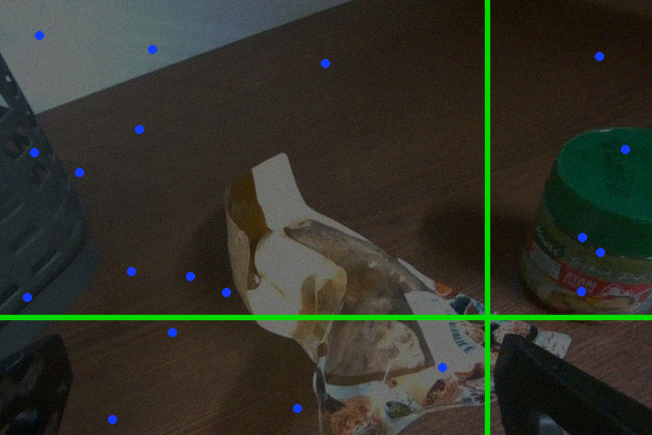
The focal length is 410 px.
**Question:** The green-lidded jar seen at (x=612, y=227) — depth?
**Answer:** Estimated at 17.5 centimetres.

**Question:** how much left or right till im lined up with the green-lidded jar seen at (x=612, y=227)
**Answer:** 14.1 centimetres to the right, approximately.

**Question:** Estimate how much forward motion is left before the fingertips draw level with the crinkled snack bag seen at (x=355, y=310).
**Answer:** Approx. 9.4 centimetres.

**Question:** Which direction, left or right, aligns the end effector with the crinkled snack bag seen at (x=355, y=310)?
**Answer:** Easy: right.

